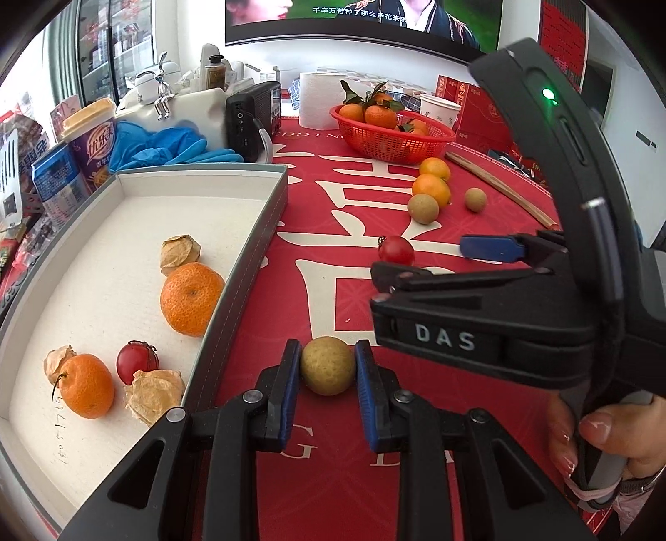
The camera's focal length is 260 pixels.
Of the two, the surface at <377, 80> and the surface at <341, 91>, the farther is the surface at <377, 80>.
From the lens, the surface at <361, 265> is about 6.7 in away.
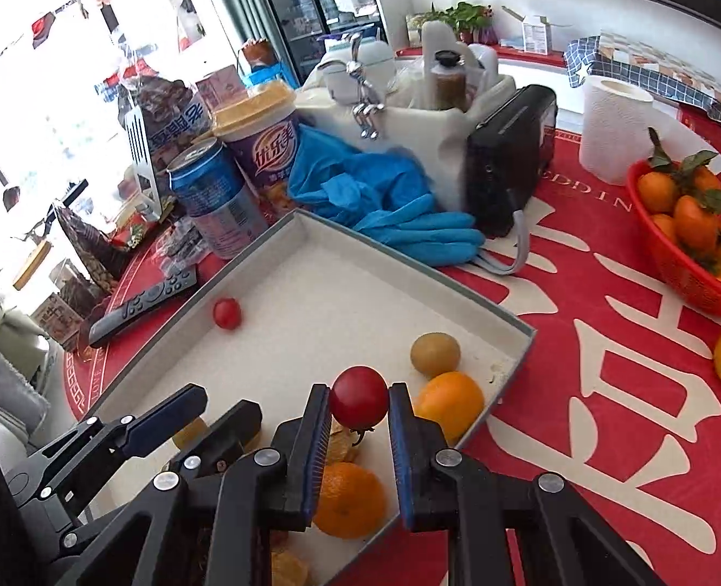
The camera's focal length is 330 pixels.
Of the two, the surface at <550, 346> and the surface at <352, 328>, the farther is the surface at <352, 328>.
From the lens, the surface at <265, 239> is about 10.1 in away.
